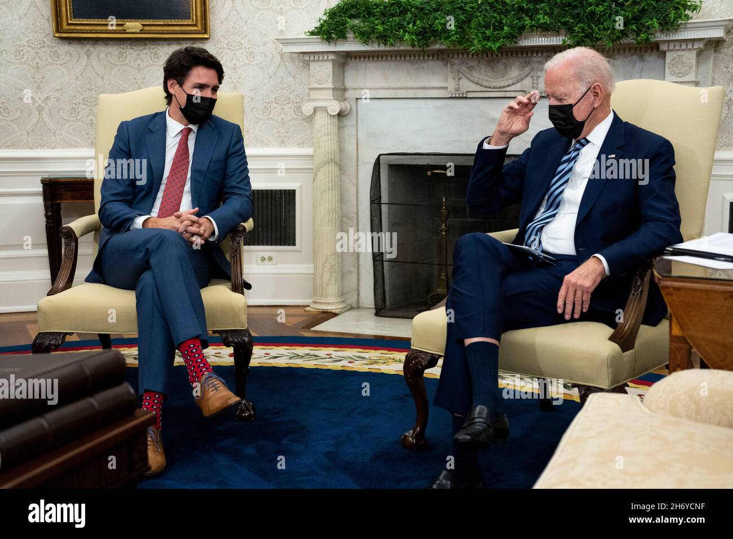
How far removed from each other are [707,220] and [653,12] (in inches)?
43.7

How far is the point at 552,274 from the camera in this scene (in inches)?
92.7

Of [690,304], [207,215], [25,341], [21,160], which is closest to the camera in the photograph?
[690,304]

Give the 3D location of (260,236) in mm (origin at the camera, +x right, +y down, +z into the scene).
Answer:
(-679, -211, 4996)

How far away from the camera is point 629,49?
406 cm

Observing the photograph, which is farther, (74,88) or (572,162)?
(74,88)

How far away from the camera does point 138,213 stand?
291 centimetres

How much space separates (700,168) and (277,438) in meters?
1.64

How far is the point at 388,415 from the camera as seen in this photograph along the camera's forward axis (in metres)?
2.87

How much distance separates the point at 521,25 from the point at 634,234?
205 centimetres

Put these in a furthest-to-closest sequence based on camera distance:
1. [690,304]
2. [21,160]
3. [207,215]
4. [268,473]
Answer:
[21,160], [207,215], [268,473], [690,304]

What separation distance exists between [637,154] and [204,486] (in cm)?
164

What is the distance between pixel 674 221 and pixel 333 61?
2.73m

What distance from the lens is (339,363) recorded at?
3.59 meters

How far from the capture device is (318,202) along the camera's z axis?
468 centimetres

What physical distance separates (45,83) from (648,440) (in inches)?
182

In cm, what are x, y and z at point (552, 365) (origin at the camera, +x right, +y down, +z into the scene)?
(51, 26, 215)

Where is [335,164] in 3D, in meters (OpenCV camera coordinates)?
(-0.19, -0.62, 4.66)

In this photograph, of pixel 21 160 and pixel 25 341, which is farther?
pixel 21 160

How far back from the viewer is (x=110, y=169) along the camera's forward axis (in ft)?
9.80

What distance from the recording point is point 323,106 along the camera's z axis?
4598 millimetres

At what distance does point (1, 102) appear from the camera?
4.84 m

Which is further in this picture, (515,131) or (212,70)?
(212,70)
